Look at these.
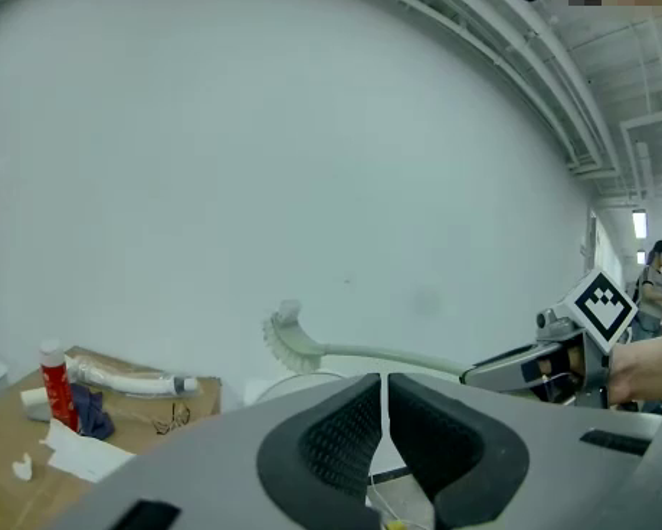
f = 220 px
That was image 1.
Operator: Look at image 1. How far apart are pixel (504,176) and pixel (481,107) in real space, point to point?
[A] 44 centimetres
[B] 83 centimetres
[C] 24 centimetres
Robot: [A] 44 centimetres
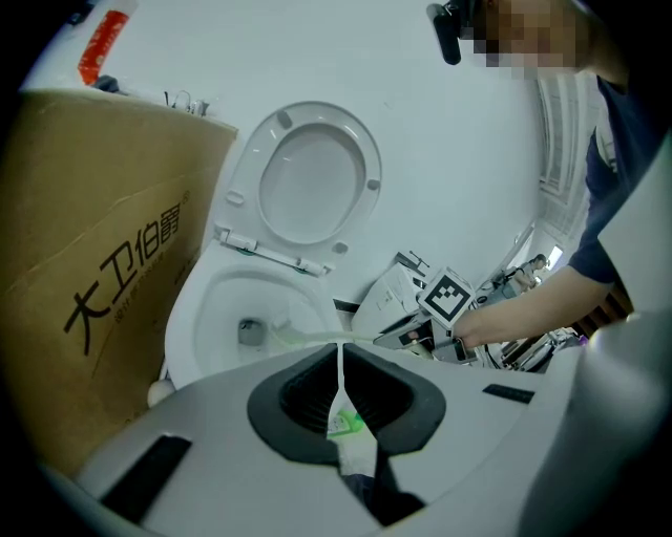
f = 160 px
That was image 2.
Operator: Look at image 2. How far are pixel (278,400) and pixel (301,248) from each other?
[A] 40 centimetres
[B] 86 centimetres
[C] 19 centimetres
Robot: [A] 40 centimetres
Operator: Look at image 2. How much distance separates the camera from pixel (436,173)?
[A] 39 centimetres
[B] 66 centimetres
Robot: [B] 66 centimetres
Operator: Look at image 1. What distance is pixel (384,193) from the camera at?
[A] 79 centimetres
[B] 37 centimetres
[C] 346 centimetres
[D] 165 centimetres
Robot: [A] 79 centimetres
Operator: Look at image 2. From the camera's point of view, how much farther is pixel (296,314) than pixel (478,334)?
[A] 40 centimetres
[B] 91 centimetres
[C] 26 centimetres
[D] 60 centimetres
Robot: [C] 26 centimetres
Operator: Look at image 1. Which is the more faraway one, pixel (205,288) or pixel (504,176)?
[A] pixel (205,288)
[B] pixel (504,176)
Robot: [B] pixel (504,176)
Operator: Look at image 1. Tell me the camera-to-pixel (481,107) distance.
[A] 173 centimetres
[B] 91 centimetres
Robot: [B] 91 centimetres
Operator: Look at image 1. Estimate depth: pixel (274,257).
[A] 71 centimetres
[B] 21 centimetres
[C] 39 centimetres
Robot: [A] 71 centimetres
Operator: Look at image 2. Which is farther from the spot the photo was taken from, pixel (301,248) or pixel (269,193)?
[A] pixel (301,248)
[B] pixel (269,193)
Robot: [A] pixel (301,248)
